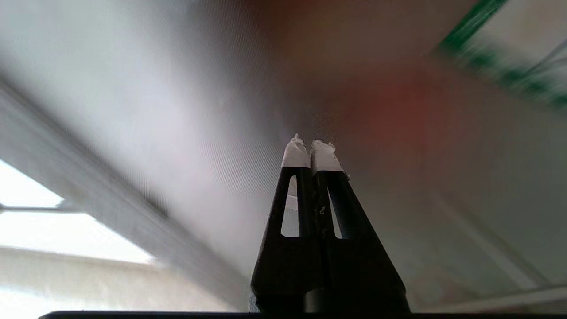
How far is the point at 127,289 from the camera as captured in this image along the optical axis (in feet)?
5.636
